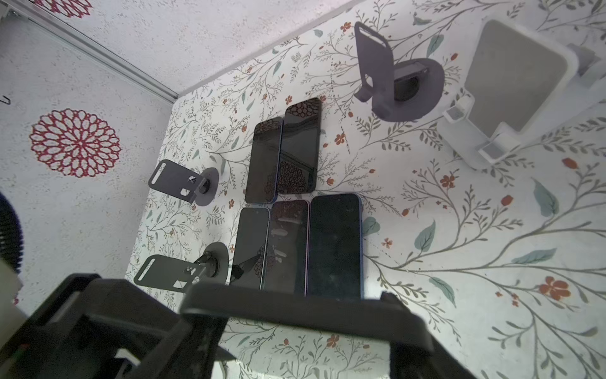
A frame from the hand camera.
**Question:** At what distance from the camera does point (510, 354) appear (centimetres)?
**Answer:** 16.8 centimetres

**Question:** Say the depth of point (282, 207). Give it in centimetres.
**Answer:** 32.2 centimetres

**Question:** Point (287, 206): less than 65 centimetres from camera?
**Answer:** Yes

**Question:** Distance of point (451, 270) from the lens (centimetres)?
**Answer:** 20.1 centimetres

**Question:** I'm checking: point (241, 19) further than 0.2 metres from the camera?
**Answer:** Yes

